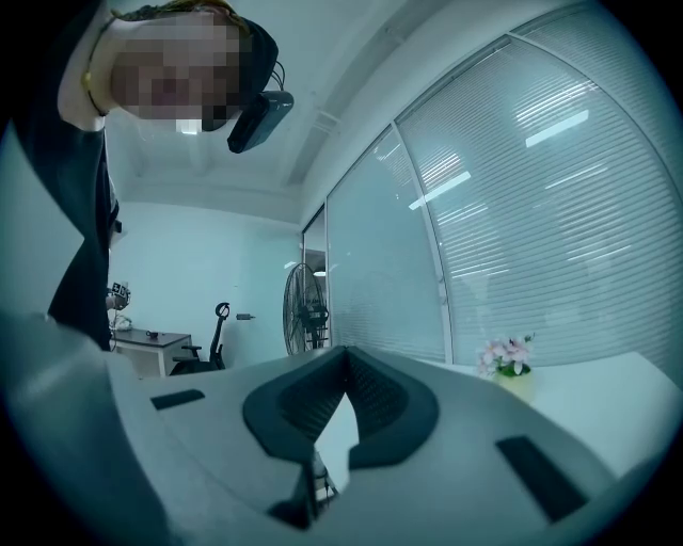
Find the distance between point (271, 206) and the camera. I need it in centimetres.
~233.9 centimetres.
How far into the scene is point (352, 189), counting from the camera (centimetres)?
~131.7 centimetres.
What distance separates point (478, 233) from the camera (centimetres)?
~52.8 centimetres.
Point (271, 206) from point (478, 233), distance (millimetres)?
~2623 millimetres.
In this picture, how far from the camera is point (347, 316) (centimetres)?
~127.2 centimetres.
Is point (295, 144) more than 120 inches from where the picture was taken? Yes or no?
No.
